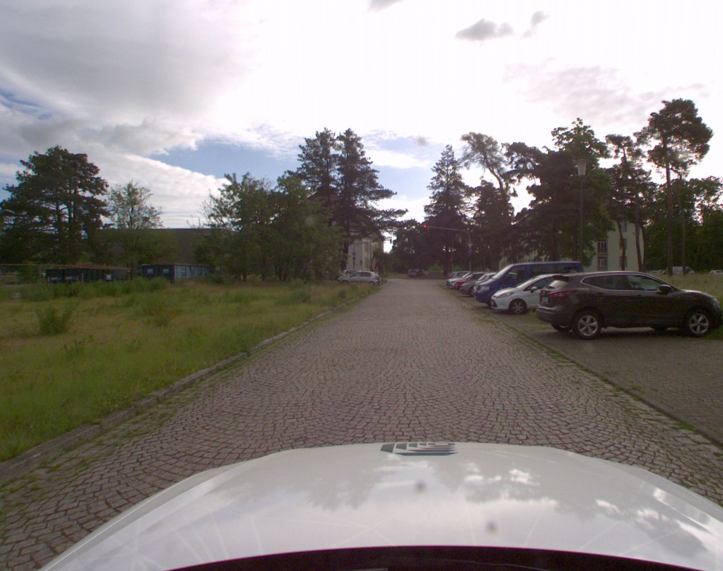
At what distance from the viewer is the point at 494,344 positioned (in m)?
9.29

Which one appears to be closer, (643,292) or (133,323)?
(643,292)

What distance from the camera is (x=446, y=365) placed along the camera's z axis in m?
7.30

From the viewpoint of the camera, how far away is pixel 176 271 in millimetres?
36284

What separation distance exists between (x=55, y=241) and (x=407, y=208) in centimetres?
4586

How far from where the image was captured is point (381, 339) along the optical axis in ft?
33.0

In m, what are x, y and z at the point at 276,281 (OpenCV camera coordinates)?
(-7.16, -0.40, 41.26)

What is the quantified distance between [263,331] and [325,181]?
50.6m

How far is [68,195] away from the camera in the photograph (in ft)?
221

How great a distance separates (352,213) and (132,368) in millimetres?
54148

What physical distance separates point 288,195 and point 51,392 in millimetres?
35784

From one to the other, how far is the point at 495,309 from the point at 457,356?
11204 mm

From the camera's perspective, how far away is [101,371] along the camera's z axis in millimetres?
7409

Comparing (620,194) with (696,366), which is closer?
(696,366)

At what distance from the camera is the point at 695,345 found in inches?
344

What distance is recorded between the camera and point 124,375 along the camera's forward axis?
6.75m

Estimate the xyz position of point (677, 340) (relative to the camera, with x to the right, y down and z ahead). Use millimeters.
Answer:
(6979, 1213, 9358)

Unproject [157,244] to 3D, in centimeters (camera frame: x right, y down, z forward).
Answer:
(-2976, -619, 7176)

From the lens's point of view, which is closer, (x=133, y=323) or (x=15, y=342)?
(x=15, y=342)

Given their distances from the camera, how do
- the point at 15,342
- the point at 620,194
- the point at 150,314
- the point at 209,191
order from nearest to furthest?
the point at 15,342, the point at 150,314, the point at 209,191, the point at 620,194

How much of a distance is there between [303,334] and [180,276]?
2787cm

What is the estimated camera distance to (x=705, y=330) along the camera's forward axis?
9.84m

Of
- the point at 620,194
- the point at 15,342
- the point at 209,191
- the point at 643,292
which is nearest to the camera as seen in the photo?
the point at 643,292
